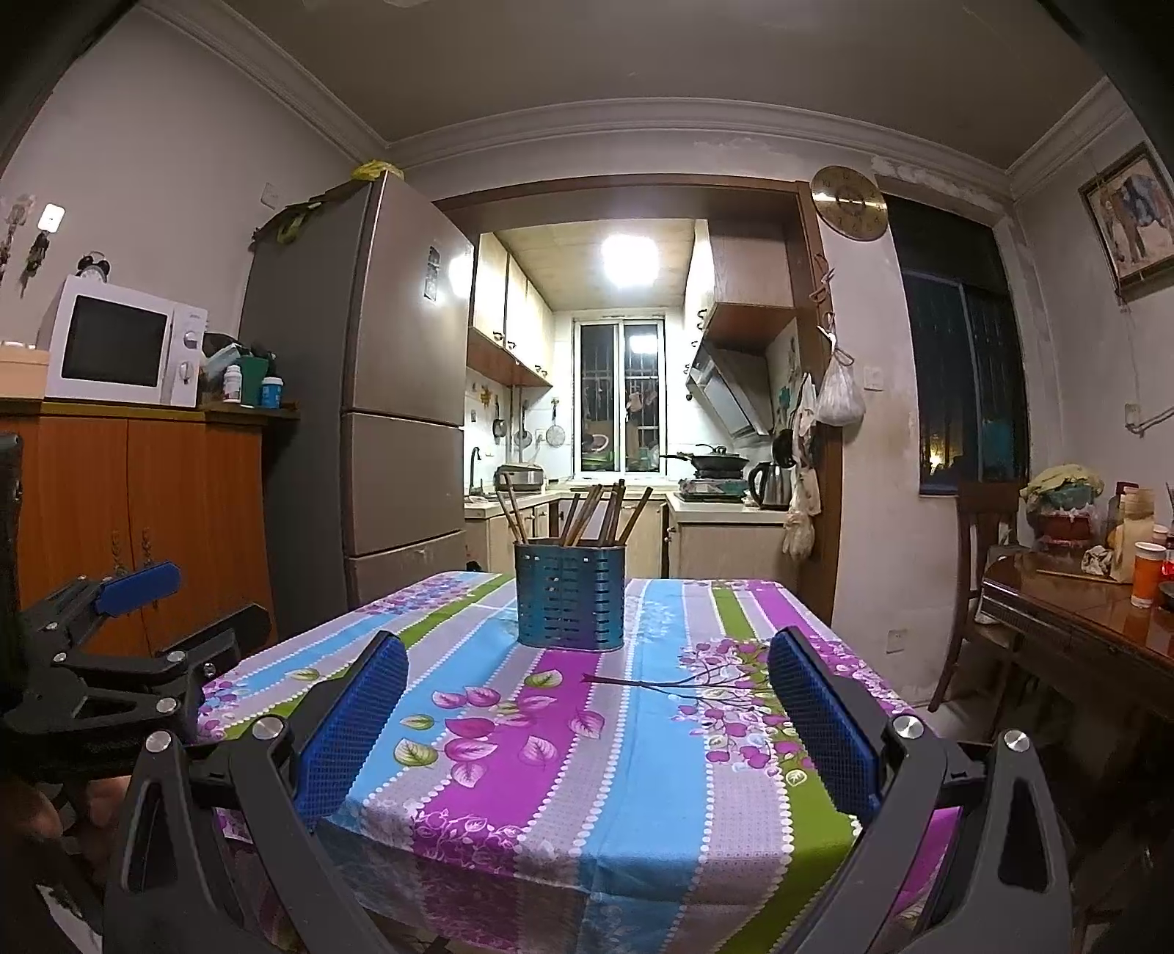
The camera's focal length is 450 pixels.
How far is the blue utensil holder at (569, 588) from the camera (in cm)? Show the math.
Real size ≈ 14.1 cm
Edge pixels: (517, 594), (623, 598)
Size in the image = sqrt((623 - 517)^2 + (598 - 594)^2) = 106 px
Depth = focal length * real size / size in the image = 450 * 14.1 / 106 = 59.9 cm
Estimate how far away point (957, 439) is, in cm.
138.2
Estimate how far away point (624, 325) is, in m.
3.712
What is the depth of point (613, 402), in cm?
379.0
